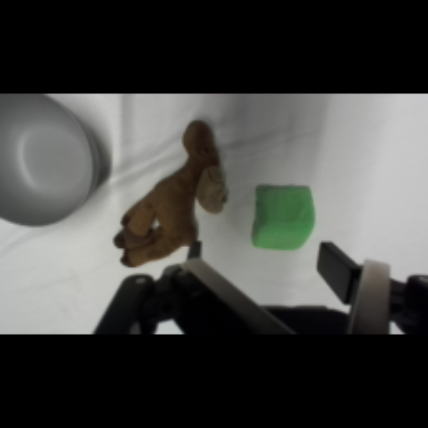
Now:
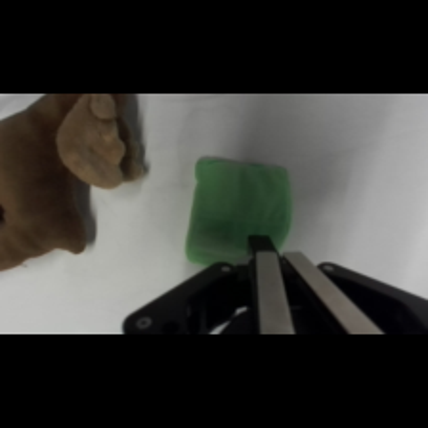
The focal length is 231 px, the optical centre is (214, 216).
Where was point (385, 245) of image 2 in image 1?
[374, 226]
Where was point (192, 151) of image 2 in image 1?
[252, 183]
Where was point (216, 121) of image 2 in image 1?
[266, 164]
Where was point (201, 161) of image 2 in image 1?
[259, 188]
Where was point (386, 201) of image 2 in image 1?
[374, 200]
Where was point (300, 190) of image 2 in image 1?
[319, 198]
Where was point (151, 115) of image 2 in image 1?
[228, 165]
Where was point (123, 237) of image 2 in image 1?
[214, 235]
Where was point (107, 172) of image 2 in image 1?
[218, 206]
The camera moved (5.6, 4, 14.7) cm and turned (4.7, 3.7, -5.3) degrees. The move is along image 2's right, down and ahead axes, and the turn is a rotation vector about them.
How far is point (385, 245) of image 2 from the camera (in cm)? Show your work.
In image 1: (374, 226)
Lens distortion: small
With the camera's turn undone = (374, 226) rotated by (-4.7, -3.7, 5.3) degrees = (352, 258)
Shift in x = 352 - 385 = -33 px
Pixels from centre = 352 - 214 = 138 px
Depth = (focal length × move right - pixels from centre × move ahead) / shift = (231 × 5.6 - 138 × 14.7) / (-33) = (1293.6 - 2028.6) / (-33) = -735 / (-33) = 22.3 cm
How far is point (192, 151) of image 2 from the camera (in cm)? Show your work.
In image 1: (252, 183)
Lens distortion: small
With the camera's turn undone = (252, 183) rotated by (-4.7, -3.7, 5.3) degrees = (239, 205)
Shift in y = 205 - 151 = 54 px
Pixels from centre = 205 - 216 = -11 px
Depth = (focal length × move down - pixels from centre × move ahead) / shift = (231 × 4 - (-11) × 14.7) / 54 = (924 - (-161.7)) / 54 = 1085.7 / 54 = 20.1 cm
